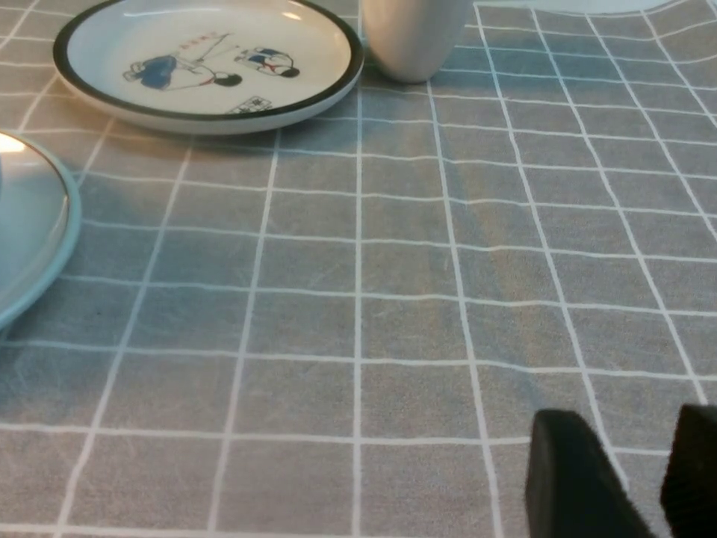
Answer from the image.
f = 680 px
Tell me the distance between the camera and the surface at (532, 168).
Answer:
around 0.40 metres
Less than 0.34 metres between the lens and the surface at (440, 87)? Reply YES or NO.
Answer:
NO
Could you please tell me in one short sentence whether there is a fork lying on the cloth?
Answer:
No, there is no fork in view on the cloth.
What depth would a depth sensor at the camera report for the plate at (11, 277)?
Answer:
around 0.29 metres
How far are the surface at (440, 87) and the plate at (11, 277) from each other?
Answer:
around 0.30 metres
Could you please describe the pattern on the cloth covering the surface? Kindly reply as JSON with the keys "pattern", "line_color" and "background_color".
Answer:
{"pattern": "grid", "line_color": "white", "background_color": "grey"}
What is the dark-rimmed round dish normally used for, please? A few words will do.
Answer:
Serving or holding food
